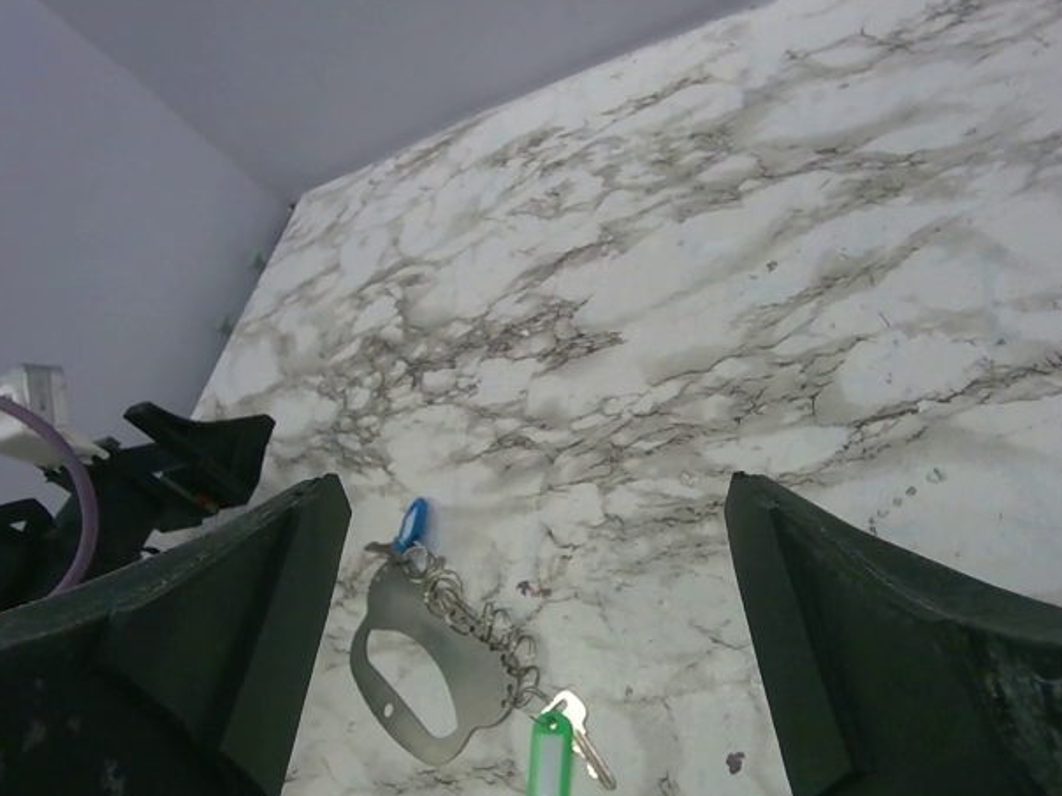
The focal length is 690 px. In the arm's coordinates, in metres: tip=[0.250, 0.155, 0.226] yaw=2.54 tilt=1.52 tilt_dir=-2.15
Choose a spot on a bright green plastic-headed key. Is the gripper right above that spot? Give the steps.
Bright green plastic-headed key: pixel (551, 738)
Going straight down, the gripper lands at: (816, 702)
Gap right in the picture ≈ -0.134 m
Gap up in the picture ≈ 0.001 m
Picture right, in the arm's axes = (cos(yaw), sin(yaw)) = (cos(2.54), sin(2.54)) = (-0.824, 0.566)
Picture up, in the arm's axes = (-sin(yaw), cos(yaw)) = (-0.566, -0.824)
Move = gap right * picture right + gap up * picture up = -0.134 * (-0.824, 0.566) + 0.001 * (-0.566, -0.824) = (0.110, -0.077) m
New position = tip + move = (0.250, 0.155) + (0.110, -0.077) = (0.360, 0.078) m
Length of the move = sqrt(0.110^2 + (-0.077)^2) = 0.134 m
Lined up (within 0.02 m)? 0.134 >= 0.02, so no
